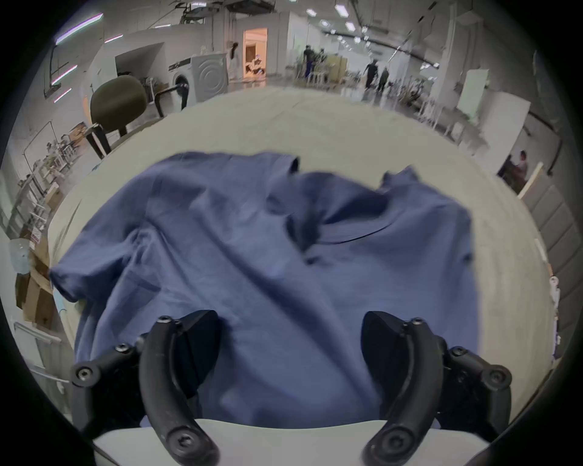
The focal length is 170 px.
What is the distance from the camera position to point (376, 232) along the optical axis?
0.532 feet

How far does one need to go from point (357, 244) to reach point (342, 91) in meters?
5.532

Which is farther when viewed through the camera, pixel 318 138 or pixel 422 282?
pixel 318 138

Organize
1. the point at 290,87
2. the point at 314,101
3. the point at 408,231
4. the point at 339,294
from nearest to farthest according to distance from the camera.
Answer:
the point at 339,294
the point at 408,231
the point at 314,101
the point at 290,87

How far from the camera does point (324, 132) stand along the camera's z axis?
0.298m

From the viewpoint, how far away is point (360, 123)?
0.371m

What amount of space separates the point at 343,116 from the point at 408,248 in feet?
1.355

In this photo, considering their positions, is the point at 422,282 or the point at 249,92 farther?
the point at 249,92

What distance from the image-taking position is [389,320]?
8.8 cm

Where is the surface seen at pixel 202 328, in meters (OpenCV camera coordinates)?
(-0.056, 0.059, 0.089)

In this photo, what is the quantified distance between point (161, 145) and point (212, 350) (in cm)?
38.9

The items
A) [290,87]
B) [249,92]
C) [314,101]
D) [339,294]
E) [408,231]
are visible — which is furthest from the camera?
[290,87]

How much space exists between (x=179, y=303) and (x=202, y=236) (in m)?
0.065

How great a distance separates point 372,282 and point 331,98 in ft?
2.446

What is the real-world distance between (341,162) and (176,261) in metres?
0.240

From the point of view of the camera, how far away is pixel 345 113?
1.368ft

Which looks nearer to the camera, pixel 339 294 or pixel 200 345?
pixel 200 345

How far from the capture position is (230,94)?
22.85 inches

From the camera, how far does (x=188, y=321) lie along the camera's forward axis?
8.3cm

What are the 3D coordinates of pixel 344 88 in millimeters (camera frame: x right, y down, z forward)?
(1699, -4667, 4084)

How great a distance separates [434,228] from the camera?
0.513 ft

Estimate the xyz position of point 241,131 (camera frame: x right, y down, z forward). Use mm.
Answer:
(-95, -196, 285)

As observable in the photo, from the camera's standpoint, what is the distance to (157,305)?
115 millimetres
